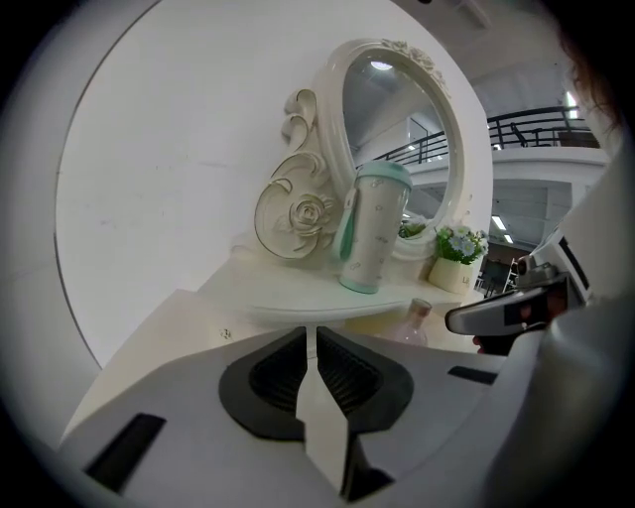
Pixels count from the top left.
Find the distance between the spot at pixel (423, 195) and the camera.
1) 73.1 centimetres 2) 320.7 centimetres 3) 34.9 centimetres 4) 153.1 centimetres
2) 320.7 centimetres
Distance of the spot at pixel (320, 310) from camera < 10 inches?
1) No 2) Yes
2) Yes
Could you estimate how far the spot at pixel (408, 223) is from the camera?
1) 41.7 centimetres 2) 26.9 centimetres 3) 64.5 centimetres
1) 41.7 centimetres
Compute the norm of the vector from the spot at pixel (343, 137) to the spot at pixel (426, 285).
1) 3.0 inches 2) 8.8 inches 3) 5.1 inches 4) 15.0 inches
4) 15.0 inches
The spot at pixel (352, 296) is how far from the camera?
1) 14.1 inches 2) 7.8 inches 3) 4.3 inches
2) 7.8 inches
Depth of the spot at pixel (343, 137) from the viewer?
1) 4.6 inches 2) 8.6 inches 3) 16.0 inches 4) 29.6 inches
2) 8.6 inches
